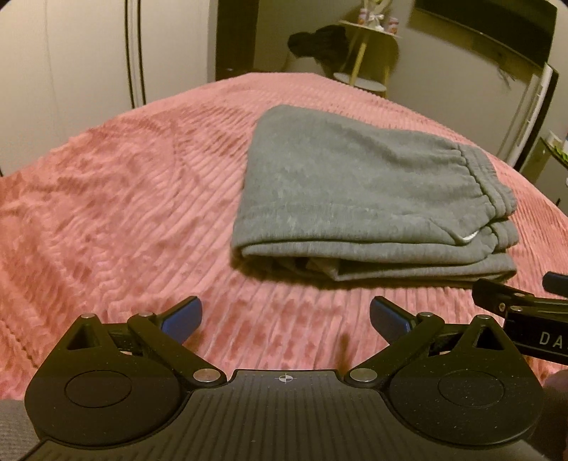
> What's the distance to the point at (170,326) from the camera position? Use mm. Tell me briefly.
Maybe 100mm.
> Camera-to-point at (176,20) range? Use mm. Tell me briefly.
Maybe 928mm.
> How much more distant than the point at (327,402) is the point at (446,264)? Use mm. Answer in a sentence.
The point at (446,264) sits 174mm further back.
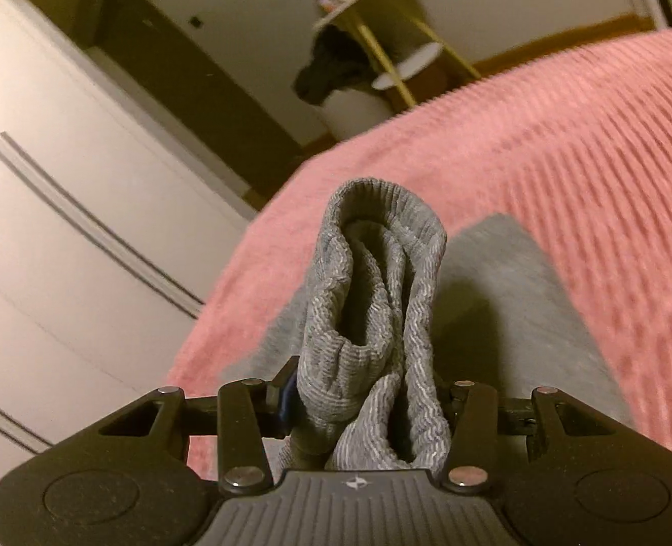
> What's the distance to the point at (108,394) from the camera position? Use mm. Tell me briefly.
Maybe 1156mm.
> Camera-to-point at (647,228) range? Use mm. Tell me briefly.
Maybe 213mm.
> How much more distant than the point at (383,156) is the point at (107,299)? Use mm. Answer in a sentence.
The point at (107,299) sits 632mm further back.
